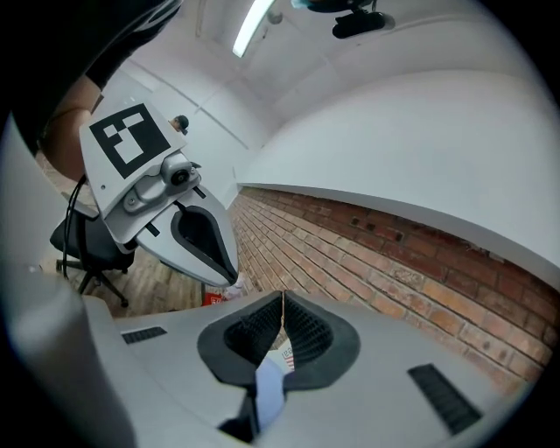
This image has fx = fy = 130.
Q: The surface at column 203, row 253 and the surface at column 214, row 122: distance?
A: 291.0 centimeters
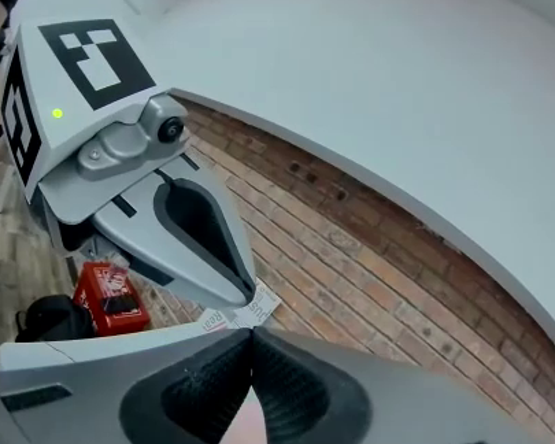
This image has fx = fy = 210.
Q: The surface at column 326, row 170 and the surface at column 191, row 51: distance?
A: 113.1 centimeters
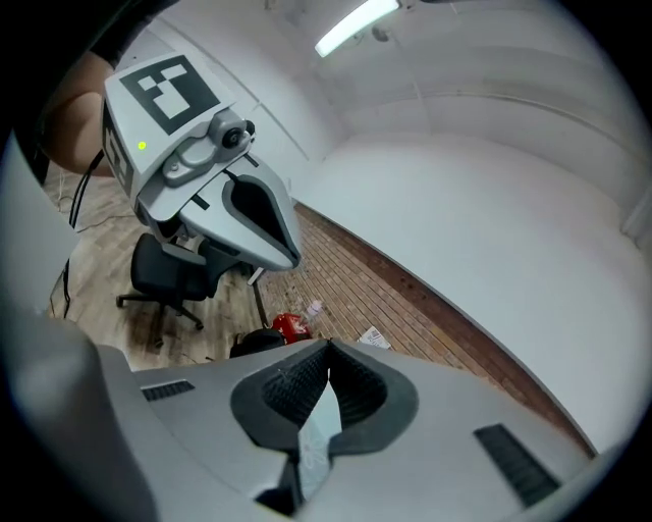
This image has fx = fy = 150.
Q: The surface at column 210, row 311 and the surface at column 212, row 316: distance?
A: 6.3 centimeters
